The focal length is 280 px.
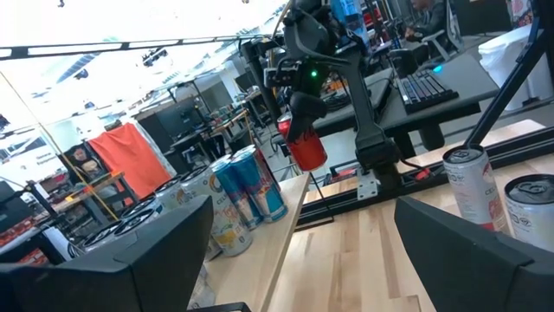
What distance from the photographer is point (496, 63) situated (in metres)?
2.28

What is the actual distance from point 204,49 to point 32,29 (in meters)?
2.39

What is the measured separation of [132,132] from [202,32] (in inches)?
78.39

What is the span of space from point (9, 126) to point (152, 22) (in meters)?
2.39

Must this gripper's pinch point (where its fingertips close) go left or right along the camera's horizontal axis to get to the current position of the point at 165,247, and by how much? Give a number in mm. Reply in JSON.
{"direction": "left", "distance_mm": 39}

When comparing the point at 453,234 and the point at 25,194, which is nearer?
the point at 453,234

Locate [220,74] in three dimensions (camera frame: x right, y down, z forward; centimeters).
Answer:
(-106.1, -151.3, 502.3)

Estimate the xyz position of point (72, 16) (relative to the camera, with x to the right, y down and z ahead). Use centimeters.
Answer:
(-244.7, -168.1, 327.3)

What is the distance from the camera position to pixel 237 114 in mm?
4907

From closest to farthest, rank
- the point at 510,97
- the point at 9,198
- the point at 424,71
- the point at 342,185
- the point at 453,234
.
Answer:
the point at 453,234
the point at 510,97
the point at 342,185
the point at 424,71
the point at 9,198

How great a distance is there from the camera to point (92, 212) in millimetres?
3766

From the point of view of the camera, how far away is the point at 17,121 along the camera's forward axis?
12.486 ft

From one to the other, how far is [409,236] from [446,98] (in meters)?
0.94

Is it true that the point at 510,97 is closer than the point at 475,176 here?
No

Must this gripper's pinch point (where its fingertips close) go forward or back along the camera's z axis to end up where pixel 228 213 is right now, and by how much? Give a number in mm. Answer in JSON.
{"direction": "forward", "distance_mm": 353}

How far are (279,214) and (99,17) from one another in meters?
4.23

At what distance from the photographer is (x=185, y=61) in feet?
15.92

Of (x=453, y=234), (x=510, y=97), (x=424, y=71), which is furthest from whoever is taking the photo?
(x=424, y=71)

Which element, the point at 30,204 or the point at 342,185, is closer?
the point at 342,185

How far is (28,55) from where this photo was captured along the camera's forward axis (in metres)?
2.55

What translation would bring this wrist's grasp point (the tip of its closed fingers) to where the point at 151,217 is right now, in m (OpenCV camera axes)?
(-0.167, 0.054, 0.232)

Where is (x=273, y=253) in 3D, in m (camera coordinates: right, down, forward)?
(-0.008, 0.146, 0.431)

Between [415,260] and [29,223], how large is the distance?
11.760 ft

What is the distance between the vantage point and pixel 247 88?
508.1 cm

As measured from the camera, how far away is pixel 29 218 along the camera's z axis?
105.15 inches

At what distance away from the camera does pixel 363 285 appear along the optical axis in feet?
1.59

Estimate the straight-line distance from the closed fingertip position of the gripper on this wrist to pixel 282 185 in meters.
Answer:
0.55
